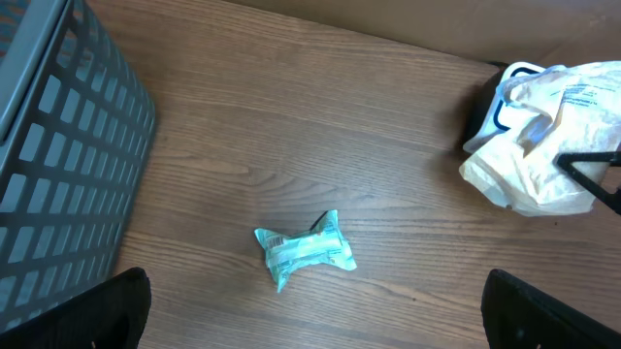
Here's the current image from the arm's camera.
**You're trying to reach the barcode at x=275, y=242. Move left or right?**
left

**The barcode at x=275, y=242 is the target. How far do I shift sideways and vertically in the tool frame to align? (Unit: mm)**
49 left and 187 down

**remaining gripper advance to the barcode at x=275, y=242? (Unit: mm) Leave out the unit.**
260

